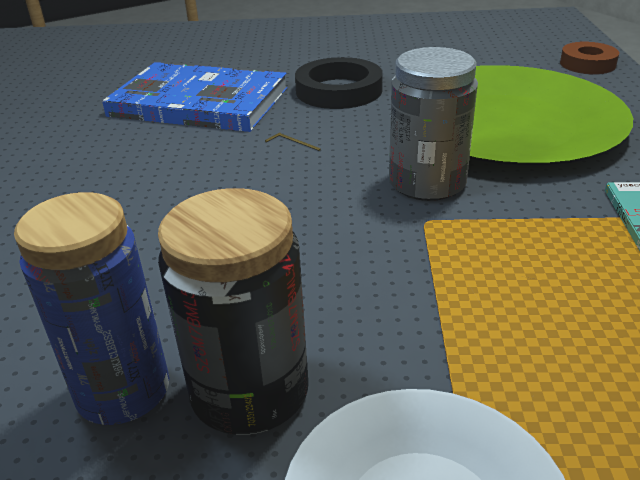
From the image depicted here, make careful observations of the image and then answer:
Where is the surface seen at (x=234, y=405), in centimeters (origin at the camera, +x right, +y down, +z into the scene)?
(-5.0, 9.7, 37.6)

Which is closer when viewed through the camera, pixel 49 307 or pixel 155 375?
pixel 49 307

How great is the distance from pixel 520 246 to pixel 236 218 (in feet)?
0.95

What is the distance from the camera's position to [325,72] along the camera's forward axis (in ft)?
2.78

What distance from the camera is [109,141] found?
73.4cm

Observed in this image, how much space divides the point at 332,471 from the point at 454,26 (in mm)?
831

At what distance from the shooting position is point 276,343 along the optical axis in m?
0.36

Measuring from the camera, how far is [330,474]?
36.0cm

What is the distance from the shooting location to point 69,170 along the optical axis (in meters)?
0.68

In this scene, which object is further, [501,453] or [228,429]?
[228,429]

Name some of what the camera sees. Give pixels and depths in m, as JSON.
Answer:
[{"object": "book", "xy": [197, 96], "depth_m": 0.777}, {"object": "plate", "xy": [543, 116], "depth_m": 0.737}]

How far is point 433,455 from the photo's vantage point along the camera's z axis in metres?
0.38

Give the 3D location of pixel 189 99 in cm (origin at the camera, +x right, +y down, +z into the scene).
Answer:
(-15.6, -16.8, 77.1)

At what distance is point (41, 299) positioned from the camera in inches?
13.66

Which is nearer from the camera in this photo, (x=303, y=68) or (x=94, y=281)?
(x=94, y=281)

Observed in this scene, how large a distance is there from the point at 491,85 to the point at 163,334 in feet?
1.74

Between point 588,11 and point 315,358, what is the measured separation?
341.6 cm

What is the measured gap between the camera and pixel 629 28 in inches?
121.13
